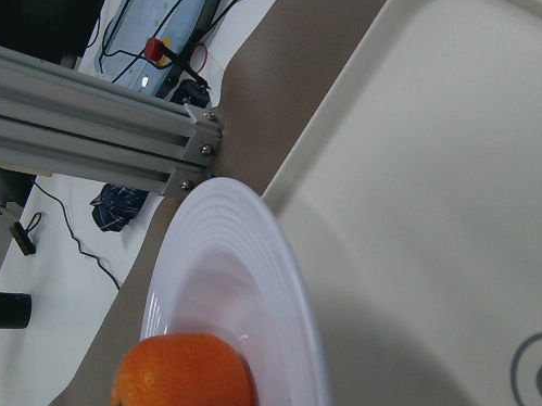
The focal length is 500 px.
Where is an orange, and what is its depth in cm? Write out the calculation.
Pixel: (181, 401)
Edges: (111, 400), (253, 400)
Apparent size = 253 - 111 = 142 px
True size ~ 5.7 cm
Depth = focal length * true size / apparent size = 500 * 5.7 / 142 = 20.1 cm
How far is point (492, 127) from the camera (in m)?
0.21
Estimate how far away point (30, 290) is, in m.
1.04
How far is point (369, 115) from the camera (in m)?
0.27
